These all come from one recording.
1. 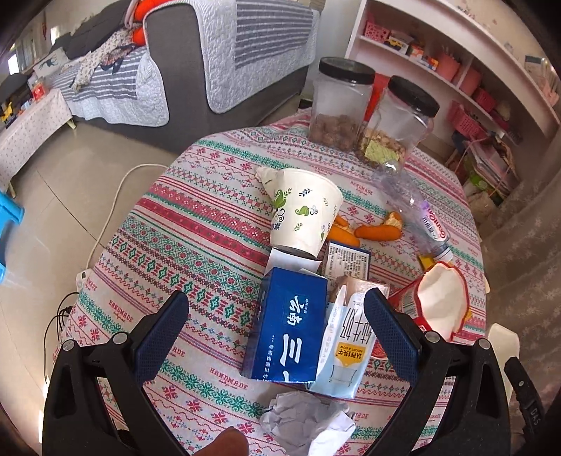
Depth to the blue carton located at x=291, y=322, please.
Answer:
17.5 cm
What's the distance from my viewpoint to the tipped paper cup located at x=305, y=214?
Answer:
20.8 cm
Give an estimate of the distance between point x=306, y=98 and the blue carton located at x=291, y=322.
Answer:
109.1 cm
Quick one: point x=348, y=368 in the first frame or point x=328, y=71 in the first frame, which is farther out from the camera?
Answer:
Point x=328, y=71 in the first frame
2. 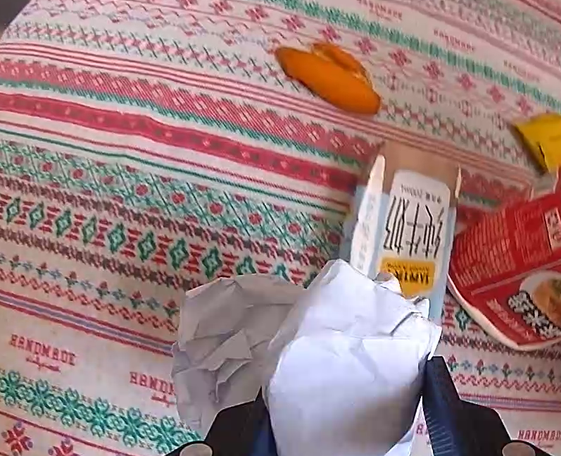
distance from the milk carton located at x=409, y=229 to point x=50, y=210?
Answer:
19.7 cm
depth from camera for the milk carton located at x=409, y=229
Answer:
21.7 cm
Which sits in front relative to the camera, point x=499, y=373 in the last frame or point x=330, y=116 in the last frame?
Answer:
Point x=499, y=373 in the last frame
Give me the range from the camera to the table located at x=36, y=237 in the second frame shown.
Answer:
21.1 cm
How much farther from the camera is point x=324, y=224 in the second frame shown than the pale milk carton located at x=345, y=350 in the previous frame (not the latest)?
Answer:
6.8 cm
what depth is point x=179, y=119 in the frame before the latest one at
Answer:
47.8 cm
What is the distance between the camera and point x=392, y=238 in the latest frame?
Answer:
21.6 cm
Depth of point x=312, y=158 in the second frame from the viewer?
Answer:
25.5 cm
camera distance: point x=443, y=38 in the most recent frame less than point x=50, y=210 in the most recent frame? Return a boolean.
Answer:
False
